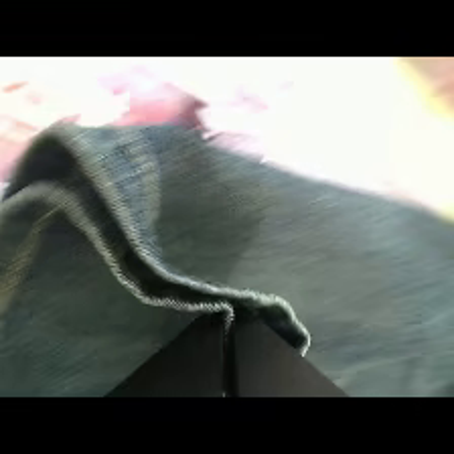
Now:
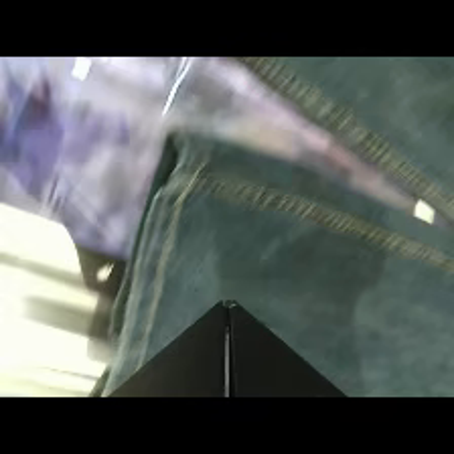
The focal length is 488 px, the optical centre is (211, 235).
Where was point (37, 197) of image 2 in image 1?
out of view
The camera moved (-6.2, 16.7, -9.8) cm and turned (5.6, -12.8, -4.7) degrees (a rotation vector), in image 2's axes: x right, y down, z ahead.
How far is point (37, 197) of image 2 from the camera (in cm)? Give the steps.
In image 1: out of view, so can't triangulate
Depth by eye ≈ 29.3 cm
